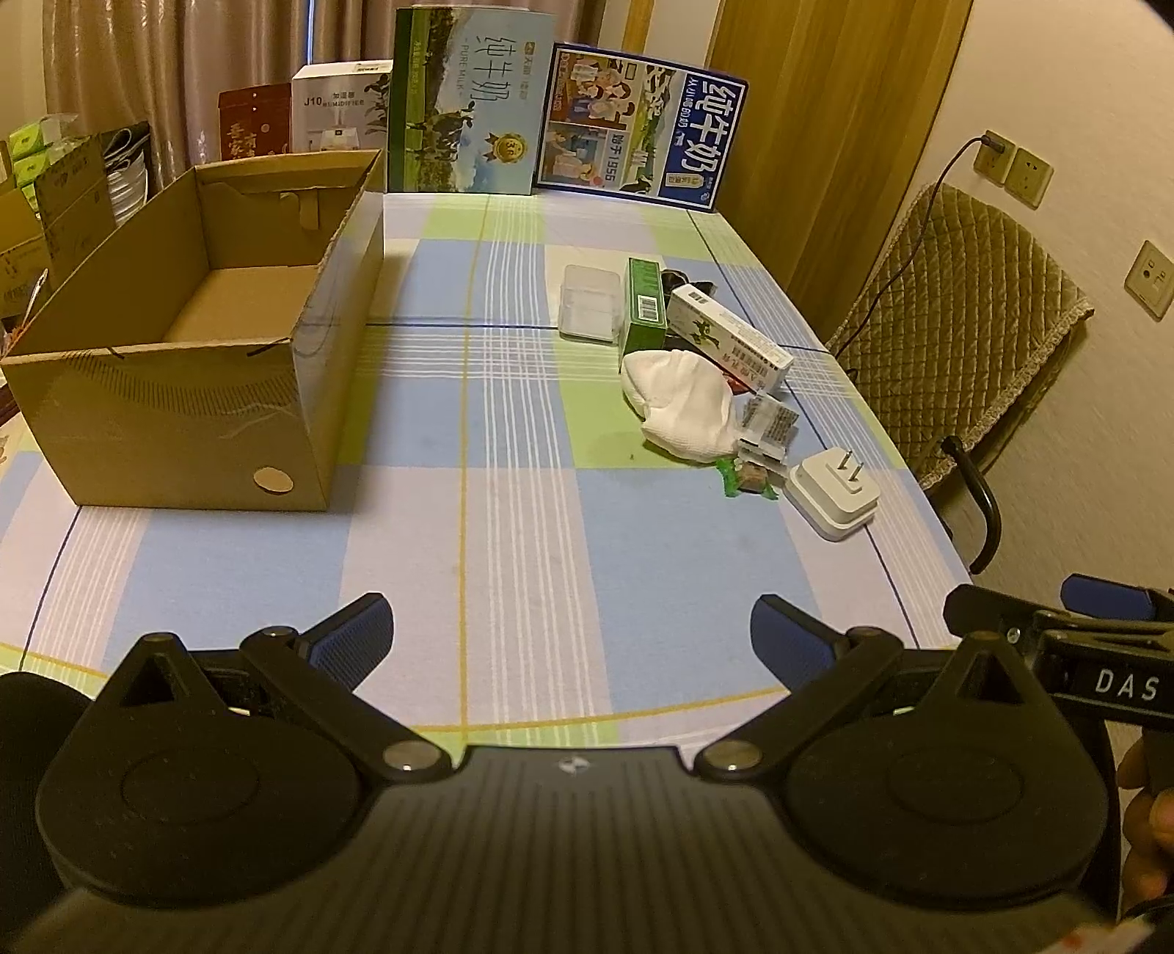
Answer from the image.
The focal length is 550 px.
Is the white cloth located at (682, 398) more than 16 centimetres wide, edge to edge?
Nope
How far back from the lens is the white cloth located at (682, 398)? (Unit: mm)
Its depth is about 394 millimetres.
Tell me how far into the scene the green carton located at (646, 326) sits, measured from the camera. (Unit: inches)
The depth is 16.8 inches.
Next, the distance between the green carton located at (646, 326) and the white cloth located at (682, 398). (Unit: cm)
Looks like 7.4 centimetres.
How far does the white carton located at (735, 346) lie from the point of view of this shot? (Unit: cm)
I'd say 46.4 centimetres.
